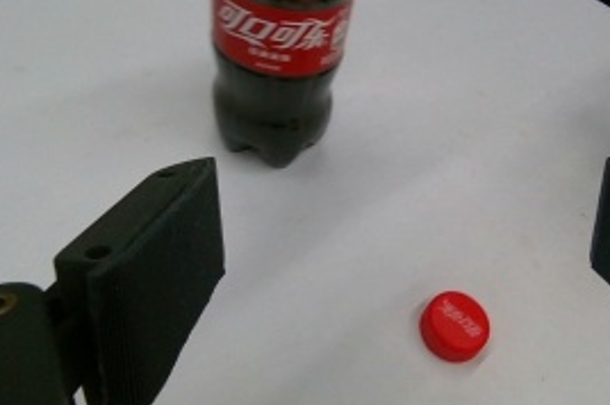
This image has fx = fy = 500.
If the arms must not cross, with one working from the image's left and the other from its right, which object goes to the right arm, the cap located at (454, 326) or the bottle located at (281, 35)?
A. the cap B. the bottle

A

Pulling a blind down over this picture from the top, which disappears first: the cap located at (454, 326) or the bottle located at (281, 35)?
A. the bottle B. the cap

A

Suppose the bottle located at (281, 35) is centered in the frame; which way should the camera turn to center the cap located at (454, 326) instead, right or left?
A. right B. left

A

